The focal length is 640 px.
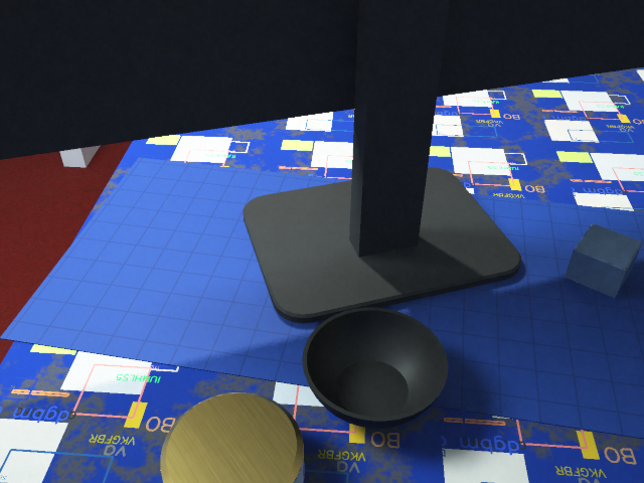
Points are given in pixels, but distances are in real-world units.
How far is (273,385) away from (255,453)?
0.084m

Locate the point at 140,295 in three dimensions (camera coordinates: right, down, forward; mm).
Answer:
(-150, 44, 526)

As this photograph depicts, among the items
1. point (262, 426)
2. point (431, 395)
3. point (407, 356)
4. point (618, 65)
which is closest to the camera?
point (262, 426)

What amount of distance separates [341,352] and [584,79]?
22.96 inches

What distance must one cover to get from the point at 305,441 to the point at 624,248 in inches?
12.05

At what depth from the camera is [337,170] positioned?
0.673 meters

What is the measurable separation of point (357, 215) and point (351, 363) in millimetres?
127

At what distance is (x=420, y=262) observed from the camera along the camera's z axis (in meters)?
0.544

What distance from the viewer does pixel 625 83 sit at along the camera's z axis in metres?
0.836

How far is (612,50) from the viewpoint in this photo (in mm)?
526

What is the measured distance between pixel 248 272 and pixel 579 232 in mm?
307

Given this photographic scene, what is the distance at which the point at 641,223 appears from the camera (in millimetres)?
602

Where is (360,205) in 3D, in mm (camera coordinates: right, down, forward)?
(31, -29, 515)

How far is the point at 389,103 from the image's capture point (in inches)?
18.17

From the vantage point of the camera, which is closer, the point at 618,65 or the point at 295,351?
the point at 295,351

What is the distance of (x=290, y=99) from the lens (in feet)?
1.527

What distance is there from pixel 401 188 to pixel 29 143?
0.905 ft

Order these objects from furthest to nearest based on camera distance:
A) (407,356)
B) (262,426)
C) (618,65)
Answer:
(618,65) → (407,356) → (262,426)

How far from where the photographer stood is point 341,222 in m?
0.585

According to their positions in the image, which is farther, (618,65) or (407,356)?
(618,65)

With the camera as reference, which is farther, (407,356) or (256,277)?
(256,277)

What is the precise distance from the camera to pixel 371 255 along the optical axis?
21.68 inches

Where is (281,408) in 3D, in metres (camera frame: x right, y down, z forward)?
(-0.026, 0.105, 0.401)
